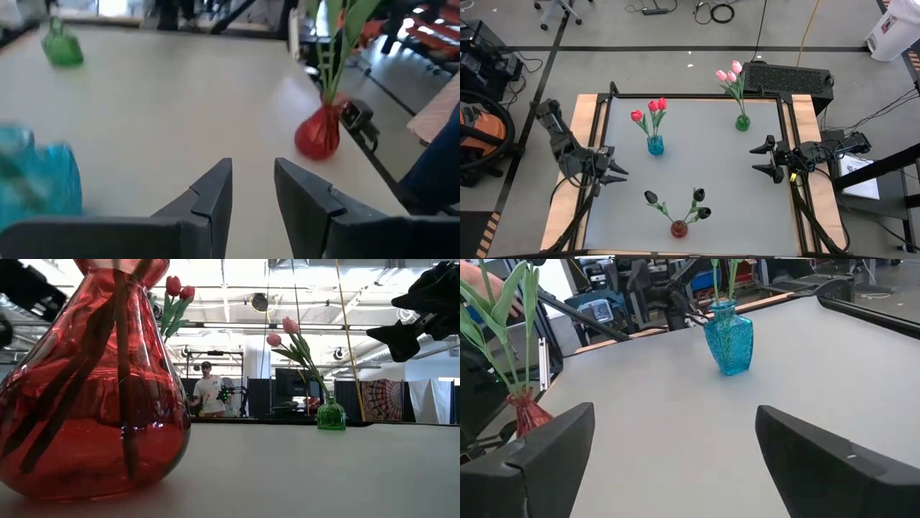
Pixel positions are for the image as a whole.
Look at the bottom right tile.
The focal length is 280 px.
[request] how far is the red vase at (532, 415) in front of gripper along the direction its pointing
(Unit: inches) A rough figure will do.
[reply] 11
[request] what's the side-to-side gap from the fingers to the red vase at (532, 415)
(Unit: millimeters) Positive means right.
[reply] -197
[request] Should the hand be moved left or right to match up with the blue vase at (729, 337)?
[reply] right
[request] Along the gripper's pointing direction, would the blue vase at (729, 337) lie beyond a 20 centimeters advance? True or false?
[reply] true
